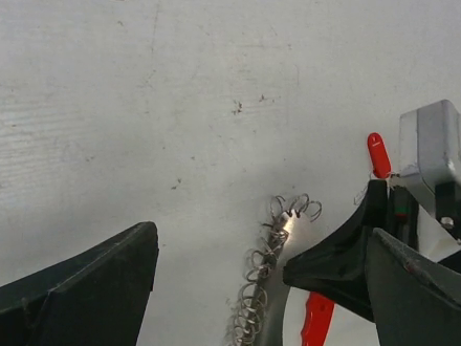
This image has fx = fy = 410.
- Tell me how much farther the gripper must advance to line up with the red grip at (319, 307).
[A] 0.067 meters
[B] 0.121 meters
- [A] 0.067 meters
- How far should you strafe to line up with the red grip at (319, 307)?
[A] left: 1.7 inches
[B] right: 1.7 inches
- [B] right: 1.7 inches
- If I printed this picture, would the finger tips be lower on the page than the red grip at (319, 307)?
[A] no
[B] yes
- [A] no
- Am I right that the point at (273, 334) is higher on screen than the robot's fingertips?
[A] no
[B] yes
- [A] no
